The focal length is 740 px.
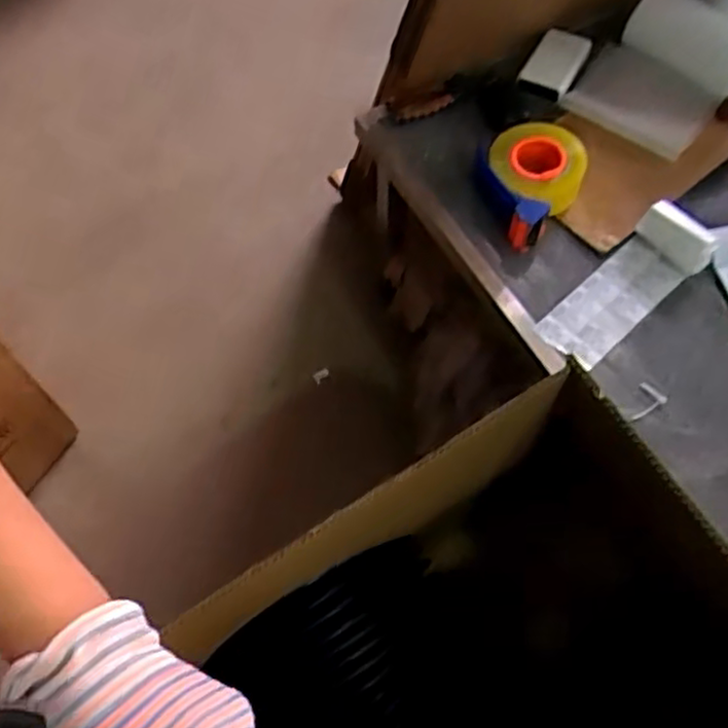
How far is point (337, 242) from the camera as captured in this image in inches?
57.05

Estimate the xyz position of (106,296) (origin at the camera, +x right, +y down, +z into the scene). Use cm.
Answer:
(-58.4, -15.3, 167.6)

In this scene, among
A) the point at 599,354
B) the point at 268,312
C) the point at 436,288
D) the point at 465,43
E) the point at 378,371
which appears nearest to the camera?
the point at 599,354

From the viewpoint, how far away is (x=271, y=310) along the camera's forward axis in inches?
63.36

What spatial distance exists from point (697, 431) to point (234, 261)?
1.117 meters

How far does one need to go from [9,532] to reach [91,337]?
4.583 ft

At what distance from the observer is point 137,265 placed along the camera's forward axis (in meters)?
1.679

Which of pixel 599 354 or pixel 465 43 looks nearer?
pixel 599 354

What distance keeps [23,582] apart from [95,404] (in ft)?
4.456

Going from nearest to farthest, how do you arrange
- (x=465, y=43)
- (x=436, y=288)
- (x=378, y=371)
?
(x=465, y=43) < (x=436, y=288) < (x=378, y=371)

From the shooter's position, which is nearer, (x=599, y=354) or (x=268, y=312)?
(x=599, y=354)

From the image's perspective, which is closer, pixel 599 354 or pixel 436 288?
pixel 599 354

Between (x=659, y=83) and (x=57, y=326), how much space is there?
1.293 metres

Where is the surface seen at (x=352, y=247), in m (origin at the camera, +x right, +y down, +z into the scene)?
(-0.023, -0.223, 1.415)

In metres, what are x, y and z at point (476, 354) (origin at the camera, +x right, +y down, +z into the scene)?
(0.174, -0.015, 1.140)

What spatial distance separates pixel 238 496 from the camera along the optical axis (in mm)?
1364

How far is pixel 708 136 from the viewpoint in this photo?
35.74 inches

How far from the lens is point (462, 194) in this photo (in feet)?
3.200

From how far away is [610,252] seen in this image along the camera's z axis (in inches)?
35.43

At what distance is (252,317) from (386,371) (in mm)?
464

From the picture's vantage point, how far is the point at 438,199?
100.8cm

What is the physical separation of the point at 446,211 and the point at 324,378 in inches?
17.75

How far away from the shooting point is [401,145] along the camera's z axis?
39.68 inches
